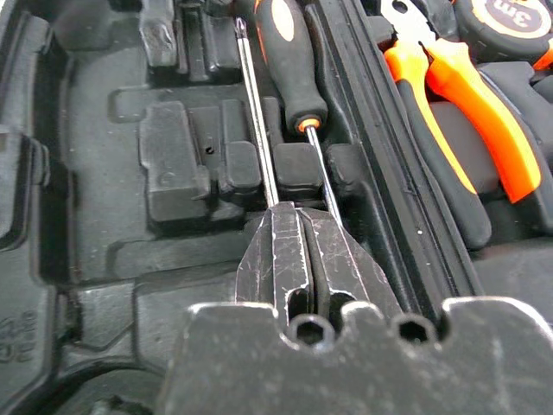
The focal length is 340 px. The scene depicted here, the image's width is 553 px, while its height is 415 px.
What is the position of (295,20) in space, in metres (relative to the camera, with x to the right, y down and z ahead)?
(0.011, -0.088, 0.162)

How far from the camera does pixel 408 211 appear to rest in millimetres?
123

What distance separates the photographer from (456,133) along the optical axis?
15.1cm

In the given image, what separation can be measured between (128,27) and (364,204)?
5.67 inches

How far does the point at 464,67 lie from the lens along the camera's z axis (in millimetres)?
158

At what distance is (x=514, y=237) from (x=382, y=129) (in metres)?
0.069

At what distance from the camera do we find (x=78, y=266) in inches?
4.69

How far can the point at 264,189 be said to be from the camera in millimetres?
128

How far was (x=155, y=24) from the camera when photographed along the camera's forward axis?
154 mm

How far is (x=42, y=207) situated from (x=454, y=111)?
17.2cm

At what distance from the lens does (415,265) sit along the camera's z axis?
4.49 inches

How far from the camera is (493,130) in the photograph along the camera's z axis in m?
0.148

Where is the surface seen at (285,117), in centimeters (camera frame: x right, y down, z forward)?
(0.6, -3.8, 14.7)

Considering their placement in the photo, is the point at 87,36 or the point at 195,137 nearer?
the point at 195,137

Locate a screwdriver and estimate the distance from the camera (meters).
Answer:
[289,69], 0.151 meters

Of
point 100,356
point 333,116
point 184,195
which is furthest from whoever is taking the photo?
point 333,116

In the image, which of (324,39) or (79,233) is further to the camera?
(324,39)

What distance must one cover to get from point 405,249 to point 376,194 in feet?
0.077
